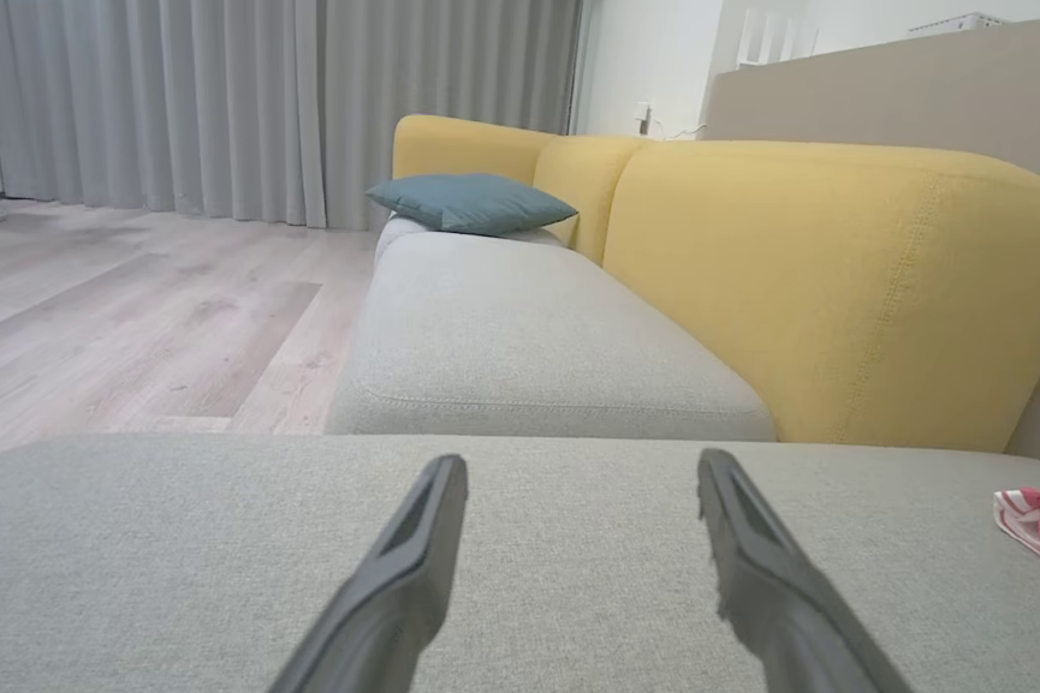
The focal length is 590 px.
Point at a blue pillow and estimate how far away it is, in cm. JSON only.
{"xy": [458, 203], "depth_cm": 165.6}
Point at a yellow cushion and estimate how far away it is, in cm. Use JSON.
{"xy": [863, 266], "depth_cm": 69.7}
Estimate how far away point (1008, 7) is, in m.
1.118
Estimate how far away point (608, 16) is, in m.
2.838
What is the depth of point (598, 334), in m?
0.848
